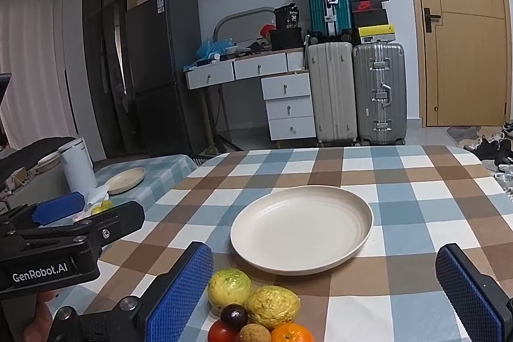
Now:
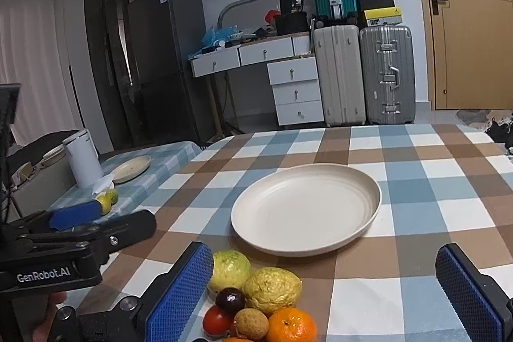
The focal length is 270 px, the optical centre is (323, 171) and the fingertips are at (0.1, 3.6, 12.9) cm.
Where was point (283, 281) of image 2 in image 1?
[283, 298]
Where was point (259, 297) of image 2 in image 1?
[262, 313]
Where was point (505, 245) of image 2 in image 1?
[489, 265]
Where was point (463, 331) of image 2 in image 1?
out of view
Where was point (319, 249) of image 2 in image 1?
[315, 268]
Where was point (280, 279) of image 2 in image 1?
[280, 297]
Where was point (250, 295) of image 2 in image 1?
[253, 311]
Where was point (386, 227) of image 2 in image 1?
[377, 247]
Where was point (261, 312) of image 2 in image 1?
[264, 327]
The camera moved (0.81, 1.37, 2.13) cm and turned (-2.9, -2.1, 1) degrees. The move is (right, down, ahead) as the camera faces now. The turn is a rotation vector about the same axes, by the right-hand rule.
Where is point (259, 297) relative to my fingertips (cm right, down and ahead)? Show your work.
Same point in image 1: (262, 313)
Lens distortion: too large to triangulate
Depth ≈ 21.2 cm
Right of the camera ≈ -5.6 cm
Down from the camera ≈ 11.0 cm
Offset = (right, down, depth) − fingertips = (-5.6, 11.0, 21.2) − (0.1, 3.6, 12.9) = (-5.7, 7.4, 8.3) cm
Between the fingers? no
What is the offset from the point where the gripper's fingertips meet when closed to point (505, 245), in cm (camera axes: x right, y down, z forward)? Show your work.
Same point in image 1: (489, 265)
Lens distortion: too large to triangulate
Depth ≈ 26.3 cm
Right of the camera ≈ 22.0 cm
Down from the camera ≈ 9.0 cm
Offset = (right, down, depth) − fingertips = (22.0, 9.0, 26.3) − (0.1, 3.6, 12.9) = (21.9, 5.4, 13.4) cm
Between the fingers? no
